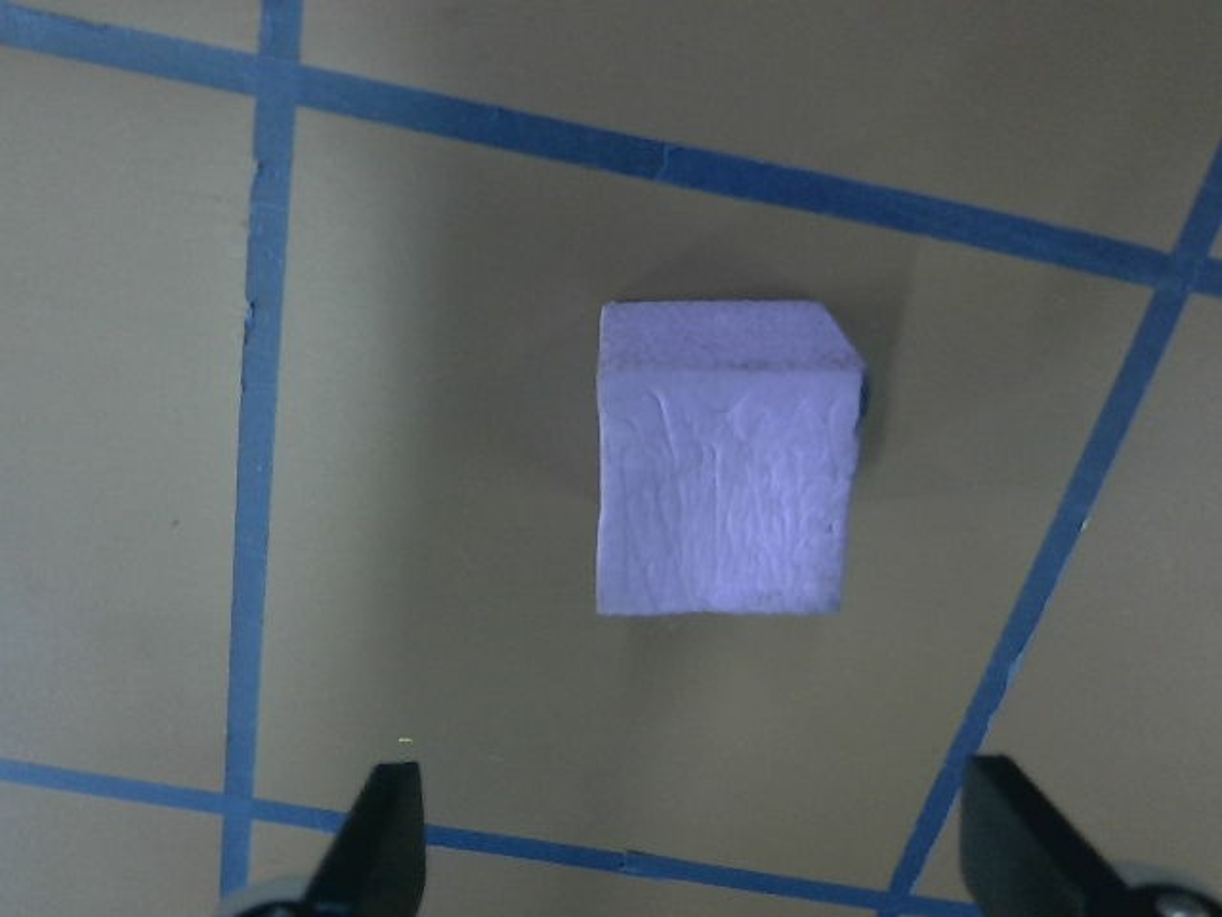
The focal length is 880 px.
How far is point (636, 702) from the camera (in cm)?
29.2
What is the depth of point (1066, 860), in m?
0.112
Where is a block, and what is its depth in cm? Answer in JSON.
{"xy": [728, 400], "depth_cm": 18.7}
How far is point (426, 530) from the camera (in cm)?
26.7
